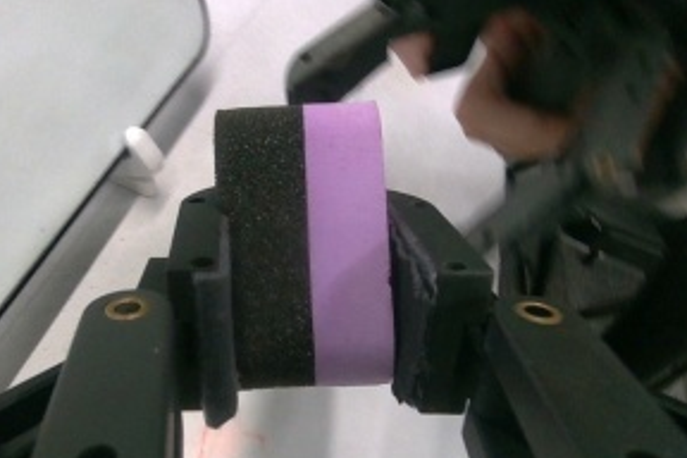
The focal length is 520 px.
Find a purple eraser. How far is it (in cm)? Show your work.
Pixel: (344, 170)
Opposite edges: (342, 103), (355, 382)
Apparent span = sqrt((355 - 342)**2 + (382 - 103)**2) = 279 px
Physical span ~ 5.8 cm
Distance = focal length * physical span / apparent span = 520 * 5.8 / 279 = 10.8 cm
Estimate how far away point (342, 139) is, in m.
0.107
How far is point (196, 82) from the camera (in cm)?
31.4
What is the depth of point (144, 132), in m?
0.231
